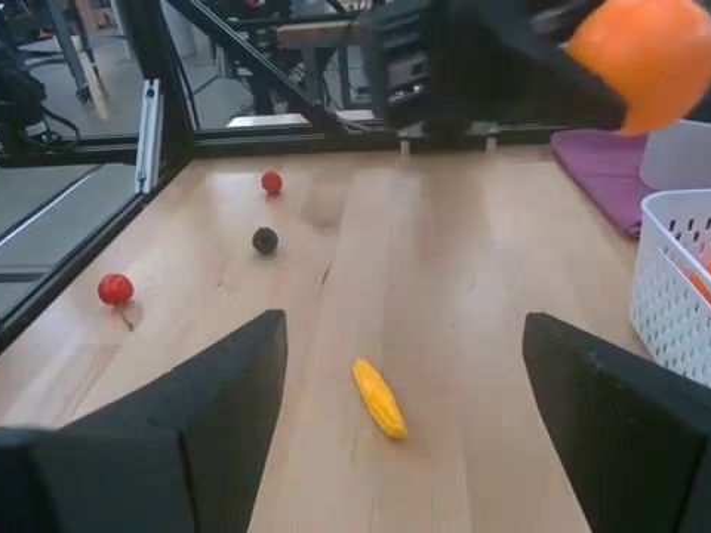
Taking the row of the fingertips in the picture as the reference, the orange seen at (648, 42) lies above it.
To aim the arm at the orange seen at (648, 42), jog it 0.101 metres right and 0.071 metres up.
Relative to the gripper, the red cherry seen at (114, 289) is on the left.
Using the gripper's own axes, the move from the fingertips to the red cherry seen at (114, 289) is 0.208 metres left, 0.100 metres down and 0.257 metres forward.
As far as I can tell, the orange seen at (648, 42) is 0.183 metres from the camera.
